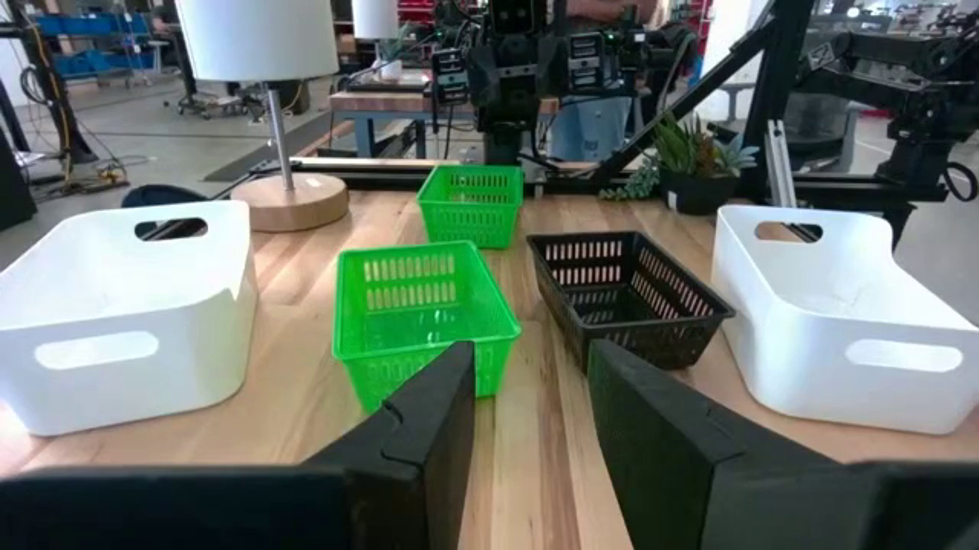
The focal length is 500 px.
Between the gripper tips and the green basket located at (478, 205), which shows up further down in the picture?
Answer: the gripper tips
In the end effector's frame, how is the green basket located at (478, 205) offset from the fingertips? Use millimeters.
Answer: left 28; down 53; forward 435
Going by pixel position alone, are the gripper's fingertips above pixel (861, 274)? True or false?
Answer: false
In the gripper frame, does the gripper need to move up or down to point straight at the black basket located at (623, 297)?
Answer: down
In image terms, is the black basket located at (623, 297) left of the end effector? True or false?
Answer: false
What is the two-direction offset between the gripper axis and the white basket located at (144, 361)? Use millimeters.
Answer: left 223; down 93
